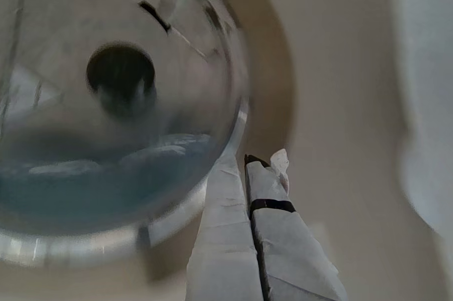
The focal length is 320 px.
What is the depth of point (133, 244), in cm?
22.0
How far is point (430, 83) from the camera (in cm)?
20.6
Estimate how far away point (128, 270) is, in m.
0.217
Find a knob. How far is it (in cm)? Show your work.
Pixel: (120, 74)
Endpoints: (119, 43), (122, 121)
Span in the image = sqrt((122 - 119)^2 + (121 - 43)^2) = 78 px
Physical span ≈ 5.8 cm
Distance = focal length * physical span / span in the image = 320 * 5.8 / 78 = 23.8 cm
